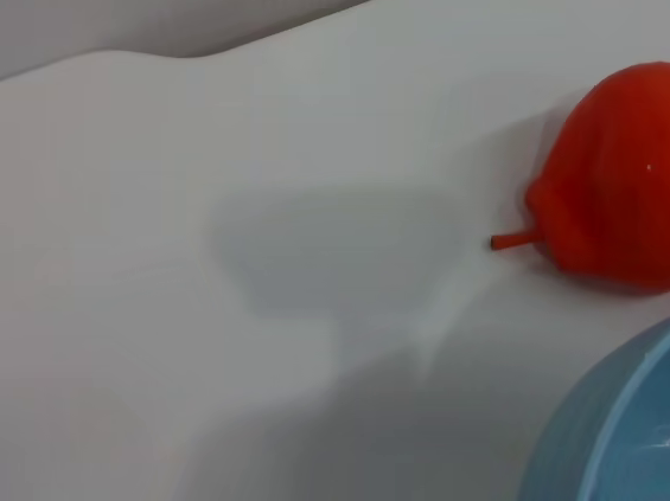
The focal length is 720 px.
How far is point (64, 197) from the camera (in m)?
0.308
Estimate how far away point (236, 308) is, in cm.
28.7
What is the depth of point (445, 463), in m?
0.263
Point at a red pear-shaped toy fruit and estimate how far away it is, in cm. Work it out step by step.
Pixel: (620, 199)
Opposite edges: (604, 81), (604, 277)
Size in the image = 277 − 81 = 196 px
True size ≈ 7.2 cm
Depth = focal length × true size / size in the image = 720 × 7.2 / 196 = 26.4 cm
